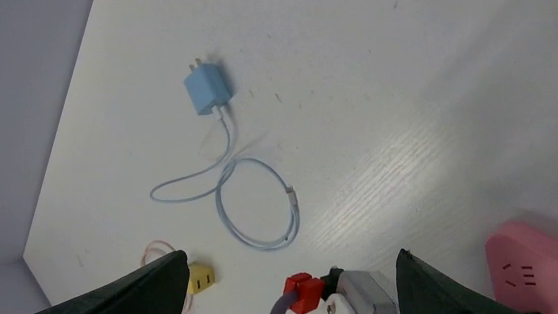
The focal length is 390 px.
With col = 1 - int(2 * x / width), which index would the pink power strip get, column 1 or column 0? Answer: Column 0.
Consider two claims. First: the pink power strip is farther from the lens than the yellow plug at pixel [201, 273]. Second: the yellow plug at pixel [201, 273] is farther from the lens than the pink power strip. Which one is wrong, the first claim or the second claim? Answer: The first claim.
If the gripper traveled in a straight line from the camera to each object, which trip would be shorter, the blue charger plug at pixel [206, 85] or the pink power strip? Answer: The pink power strip.
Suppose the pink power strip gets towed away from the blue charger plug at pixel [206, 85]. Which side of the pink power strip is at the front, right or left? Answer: Right.
